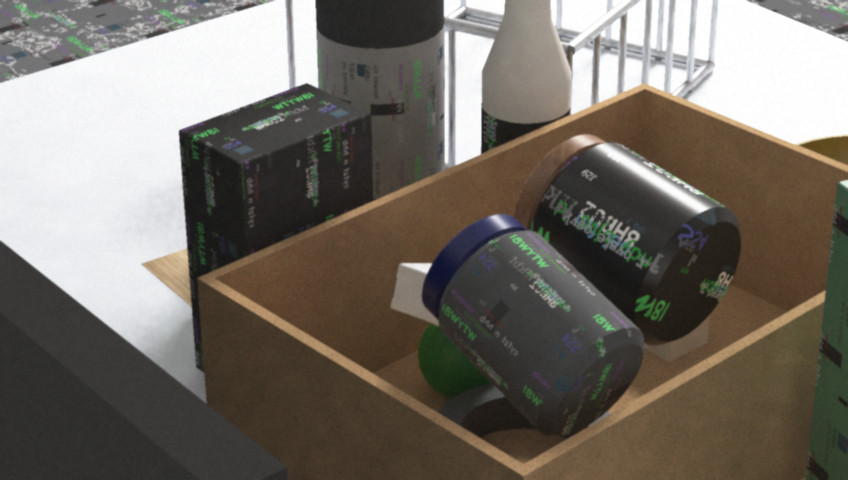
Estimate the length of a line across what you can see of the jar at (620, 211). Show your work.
True size ≈ 13.0 cm
Endpoints: (554, 148), (717, 304)
Size in pixels = √((717 - 554)² + (304 - 148)²) = 226 px
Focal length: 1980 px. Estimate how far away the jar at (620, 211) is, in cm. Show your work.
Depth = focal length × true size / size in pixels = 1980 × 13.0 / 226 = 113.9 cm
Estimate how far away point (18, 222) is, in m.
1.43
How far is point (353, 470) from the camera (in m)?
1.07
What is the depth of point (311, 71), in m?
1.66
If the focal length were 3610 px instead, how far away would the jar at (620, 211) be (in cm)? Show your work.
Depth = focal length × true size / size in pixels = 3610 × 13.0 / 226 = 207.7 cm
